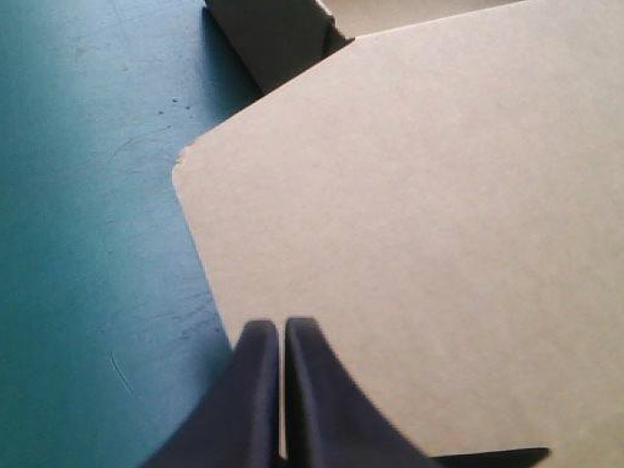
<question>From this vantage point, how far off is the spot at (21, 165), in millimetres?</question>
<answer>336 mm</answer>
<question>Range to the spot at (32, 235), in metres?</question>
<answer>0.310 m</answer>
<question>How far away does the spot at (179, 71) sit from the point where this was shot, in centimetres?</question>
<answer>39.7 cm</answer>
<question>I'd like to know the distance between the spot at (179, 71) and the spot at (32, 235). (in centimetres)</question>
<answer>15.0 cm</answer>
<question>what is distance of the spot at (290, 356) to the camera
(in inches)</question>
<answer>4.0 in</answer>
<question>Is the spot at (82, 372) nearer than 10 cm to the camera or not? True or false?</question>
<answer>false</answer>
